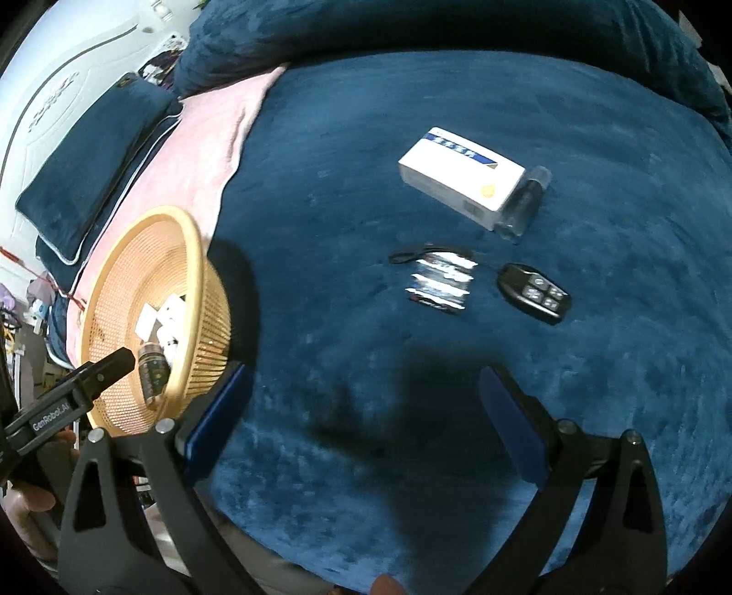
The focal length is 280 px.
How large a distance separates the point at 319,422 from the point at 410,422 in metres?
0.078

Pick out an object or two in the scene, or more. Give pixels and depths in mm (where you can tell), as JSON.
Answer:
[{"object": "clear plastic vial", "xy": [524, 204]}, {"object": "dark blue plush blanket", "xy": [411, 160], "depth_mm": 246}]

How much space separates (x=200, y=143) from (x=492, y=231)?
1.985 feet

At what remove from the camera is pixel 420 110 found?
316mm

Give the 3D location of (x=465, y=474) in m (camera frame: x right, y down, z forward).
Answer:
(0.078, 0.139, 0.170)

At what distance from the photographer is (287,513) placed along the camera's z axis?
19.5 cm

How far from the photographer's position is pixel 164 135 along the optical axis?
0.595 m

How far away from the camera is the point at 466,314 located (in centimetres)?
21.5

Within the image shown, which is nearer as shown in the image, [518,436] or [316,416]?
[518,436]

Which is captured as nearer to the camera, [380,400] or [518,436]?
[518,436]

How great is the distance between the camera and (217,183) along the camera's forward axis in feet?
1.265

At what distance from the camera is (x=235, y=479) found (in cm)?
22.0

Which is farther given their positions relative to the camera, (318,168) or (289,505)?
(318,168)

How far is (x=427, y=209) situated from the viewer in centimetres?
26.1

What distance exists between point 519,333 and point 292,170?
1.072ft

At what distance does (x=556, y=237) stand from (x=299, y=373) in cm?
26.7

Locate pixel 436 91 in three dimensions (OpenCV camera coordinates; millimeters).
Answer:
(108, -293, 324)

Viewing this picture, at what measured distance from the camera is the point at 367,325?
0.780ft
